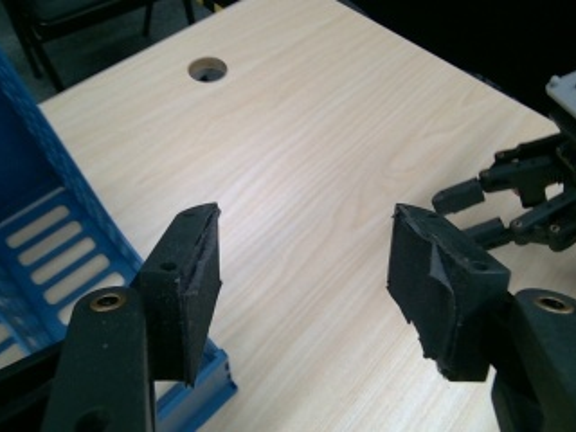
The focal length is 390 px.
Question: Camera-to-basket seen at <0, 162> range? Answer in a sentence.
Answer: Looking through the camera, the basket seen at <0, 162> is about 12.6 inches away.

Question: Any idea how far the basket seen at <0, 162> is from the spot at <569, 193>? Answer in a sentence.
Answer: The distance separating the basket seen at <0, 162> and the spot at <569, 193> is roughly 17.4 inches.

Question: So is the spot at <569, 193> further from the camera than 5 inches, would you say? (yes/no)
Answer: yes

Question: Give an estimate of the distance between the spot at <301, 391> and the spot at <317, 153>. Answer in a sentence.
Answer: The spot at <317, 153> lies at a distance from the spot at <301, 391> of about 9.6 inches.

